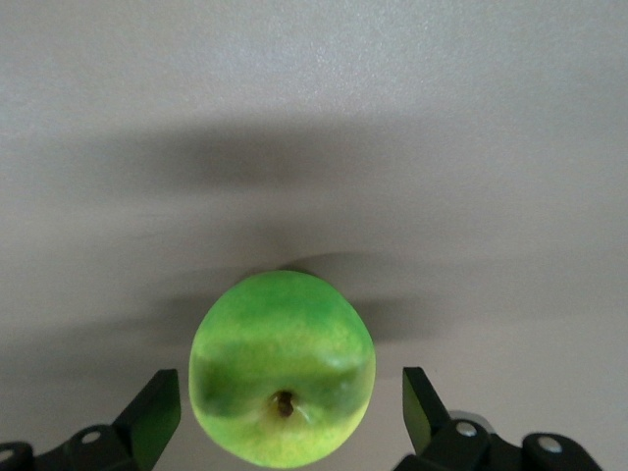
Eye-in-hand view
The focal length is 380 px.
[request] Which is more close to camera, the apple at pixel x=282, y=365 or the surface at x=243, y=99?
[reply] The apple at pixel x=282, y=365 and the surface at x=243, y=99 differ in depth, and the closer of them is the apple at pixel x=282, y=365.
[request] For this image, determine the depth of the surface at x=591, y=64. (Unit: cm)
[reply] The z-distance from the camera to the surface at x=591, y=64 is 16.9 centimetres.
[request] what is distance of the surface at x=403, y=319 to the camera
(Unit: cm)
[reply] The estimated depth of the surface at x=403, y=319 from the camera is 21.0 centimetres.
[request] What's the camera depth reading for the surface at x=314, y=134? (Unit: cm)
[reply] The distance from the camera to the surface at x=314, y=134 is 17.7 centimetres.
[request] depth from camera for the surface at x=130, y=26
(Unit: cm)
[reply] The distance from the camera to the surface at x=130, y=26 is 16.1 centimetres.
